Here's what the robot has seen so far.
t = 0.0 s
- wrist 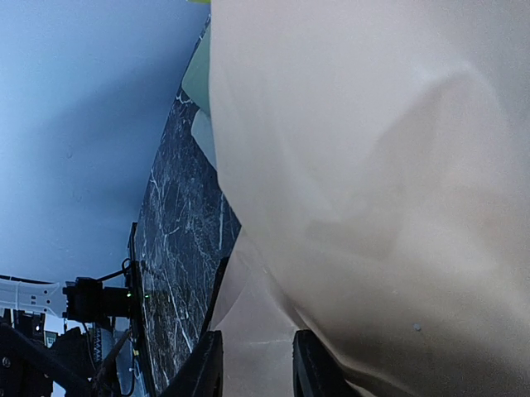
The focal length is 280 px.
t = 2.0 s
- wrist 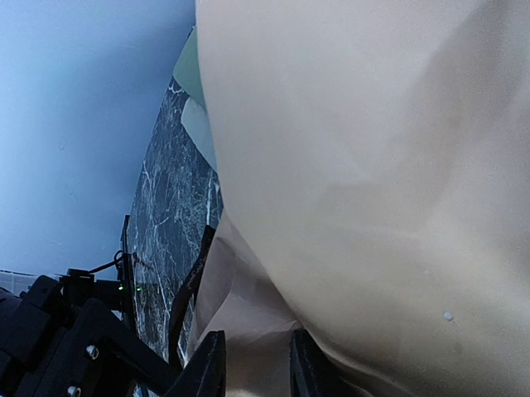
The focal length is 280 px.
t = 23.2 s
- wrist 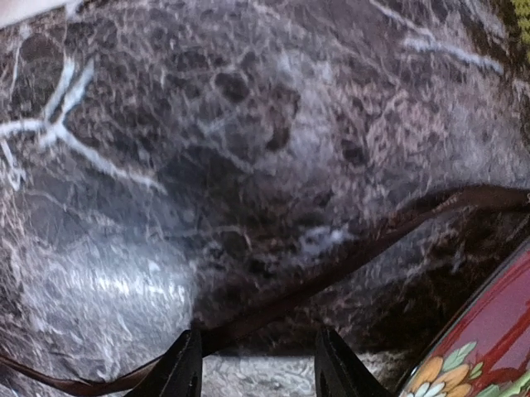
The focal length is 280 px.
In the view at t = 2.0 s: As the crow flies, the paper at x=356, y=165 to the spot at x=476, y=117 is 5.1 centimetres.
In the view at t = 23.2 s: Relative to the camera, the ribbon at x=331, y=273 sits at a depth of 8.9 centimetres.
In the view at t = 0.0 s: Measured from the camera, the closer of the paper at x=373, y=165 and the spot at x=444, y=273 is the spot at x=444, y=273.
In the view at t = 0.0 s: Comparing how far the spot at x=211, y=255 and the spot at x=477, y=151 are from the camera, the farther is the spot at x=211, y=255.
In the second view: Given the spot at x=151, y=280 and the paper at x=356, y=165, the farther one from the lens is the spot at x=151, y=280.
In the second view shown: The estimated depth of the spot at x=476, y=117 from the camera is 7.1 centimetres.
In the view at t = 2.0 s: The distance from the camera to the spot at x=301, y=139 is 13.2 centimetres.
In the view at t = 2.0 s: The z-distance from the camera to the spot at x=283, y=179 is 13.8 centimetres.
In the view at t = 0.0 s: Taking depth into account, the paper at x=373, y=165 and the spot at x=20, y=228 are 80.5 centimetres apart.
